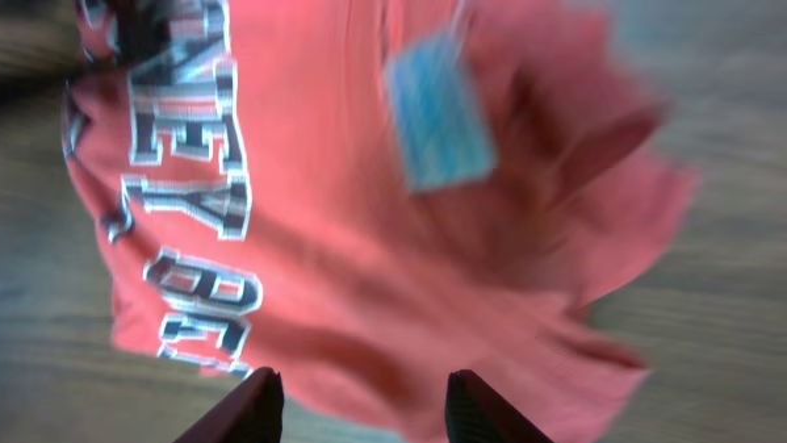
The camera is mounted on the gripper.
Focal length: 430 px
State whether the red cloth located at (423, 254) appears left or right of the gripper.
Right for the red cloth located at (423, 254).
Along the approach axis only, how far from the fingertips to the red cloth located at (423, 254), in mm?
About 88 mm, forward only.
